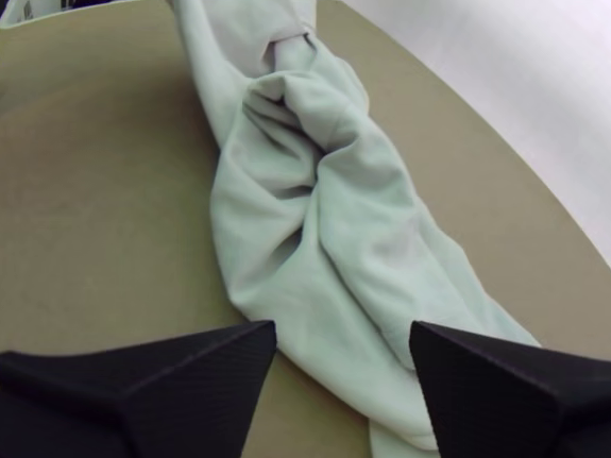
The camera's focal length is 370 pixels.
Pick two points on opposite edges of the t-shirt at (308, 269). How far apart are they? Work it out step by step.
Actual size ≈ 12.9 cm
Endpoints: (241, 312), (420, 199)
Size in the image = √((420 − 241)² + (312 − 199)²) = 212 px
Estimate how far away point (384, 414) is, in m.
0.180
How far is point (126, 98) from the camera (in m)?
0.293
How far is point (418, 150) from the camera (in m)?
0.384
